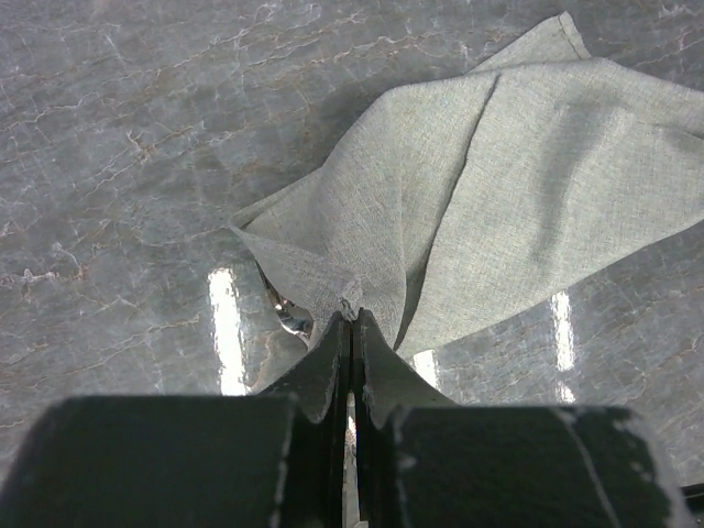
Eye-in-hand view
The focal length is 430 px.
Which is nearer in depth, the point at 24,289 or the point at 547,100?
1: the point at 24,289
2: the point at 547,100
1
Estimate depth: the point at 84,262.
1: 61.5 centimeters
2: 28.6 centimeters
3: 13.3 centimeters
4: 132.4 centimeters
2
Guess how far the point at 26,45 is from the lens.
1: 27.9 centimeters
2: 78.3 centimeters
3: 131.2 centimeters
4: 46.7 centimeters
1
